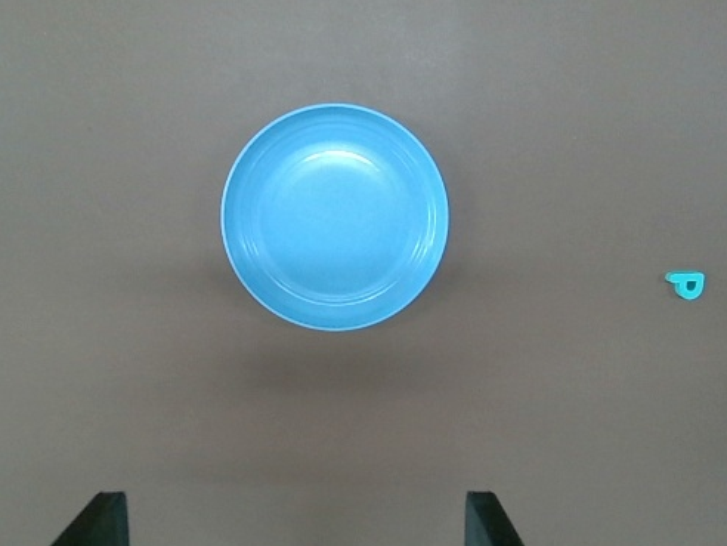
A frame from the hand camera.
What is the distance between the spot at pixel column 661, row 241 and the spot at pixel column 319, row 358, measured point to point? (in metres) 0.334 meters
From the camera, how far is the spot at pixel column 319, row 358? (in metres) 0.550 meters
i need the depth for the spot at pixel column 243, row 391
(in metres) 0.555 meters
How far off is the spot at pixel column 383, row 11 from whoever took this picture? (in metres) 0.488 meters
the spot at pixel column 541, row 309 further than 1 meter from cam no
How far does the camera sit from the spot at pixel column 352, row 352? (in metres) 0.550 meters
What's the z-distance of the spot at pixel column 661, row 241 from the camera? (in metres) 0.537 meters
